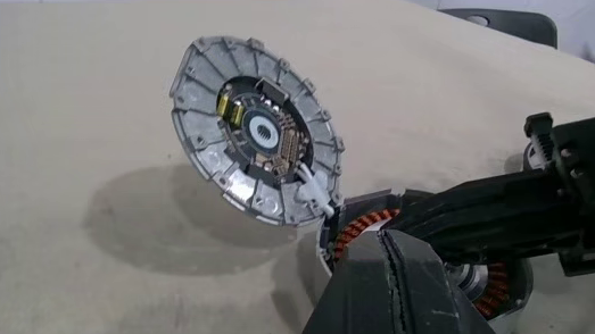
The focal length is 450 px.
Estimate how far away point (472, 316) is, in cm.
7.0
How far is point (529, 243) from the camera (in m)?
0.164
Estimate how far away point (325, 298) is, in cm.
7.4
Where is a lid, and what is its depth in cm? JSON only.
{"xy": [255, 132], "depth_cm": 19.7}
